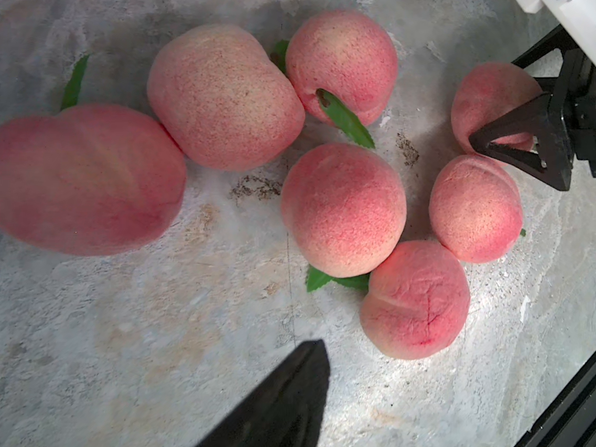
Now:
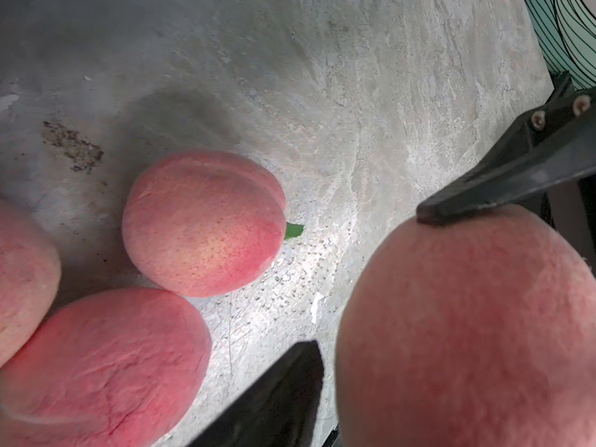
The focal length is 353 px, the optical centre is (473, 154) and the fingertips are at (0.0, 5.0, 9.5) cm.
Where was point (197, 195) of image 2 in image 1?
[478, 182]
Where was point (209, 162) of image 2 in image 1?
[482, 163]
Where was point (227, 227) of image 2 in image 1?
[494, 207]
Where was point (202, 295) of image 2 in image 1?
[468, 259]
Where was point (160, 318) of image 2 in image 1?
[450, 262]
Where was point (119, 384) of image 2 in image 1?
[433, 294]
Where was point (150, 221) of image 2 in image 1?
[450, 196]
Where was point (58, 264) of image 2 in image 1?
[405, 214]
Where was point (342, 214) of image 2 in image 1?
[549, 233]
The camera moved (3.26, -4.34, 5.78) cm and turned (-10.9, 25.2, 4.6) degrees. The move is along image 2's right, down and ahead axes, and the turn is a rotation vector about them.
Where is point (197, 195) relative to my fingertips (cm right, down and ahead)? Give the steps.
In image 1: (478, 182)
Lens distortion: small
Corrected for the turn = (478, 182) rotated by (10.9, -25.2, -4.6) degrees = (312, 119)
Parallax in x = 312 − 197 = 115 px
Pixels from centre = 312 − 473 = -161 px
Depth = (focal length × move right − pixels from centre × move ahead) / parallax = (353 × 3.26 − (-161) × 5.78) / 115 = (1150.78 − (-930.58)) / 115 = 2081.36 / 115 = 18.1 cm
Right of the camera = (x − centre x) × depth / focal length = (197 − 473) × 18.1 / 353 = -14.2 cm
Down from the camera = (y − centre y) × depth / focal length = (195 − 154) × 18.1 / 353 = 2.1 cm
From the fingertips = (right, down, depth) − fingertips = (-14.2, 2.1, 18.1) − (0.0, 5.0, 9.5) = (-14.2, -2.9, 8.6) cm
Would closing now pinch that exact spot? no
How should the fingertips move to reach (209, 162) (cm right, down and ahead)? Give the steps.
In image 1: (482, 163)
Lens distortion: small
Corrected for the turn = (482, 163) rotated by (10.9, -25.2, -4.6) degrees = (314, 98)
Parallax in x = 314 − 209 = 105 px
Pixels from centre = 314 − 473 = -159 px
Depth = (focal length × move right − pixels from centre × move ahead) / parallax = (353 × 3.26 − (-159) × 5.78) / 105 = (1150.78 − (-919.02)) / 105 = 2069.8 / 105 = 19.7 cm
Right of the camera = (x − centre x) × depth / focal length = (209 − 473) × 19.7 / 353 = -14.7 cm
Down from the camera = (y − centre y) × depth / focal length = (162 − 154) × 19.7 / 353 = 0.4 cm
From the fingertips = (right, down, depth) − fingertips = (-14.7, 0.4, 19.7) − (0.0, 5.0, 9.5) = (-14.7, -4.6, 10.2) cm
Would closing now pinch that exact spot? no
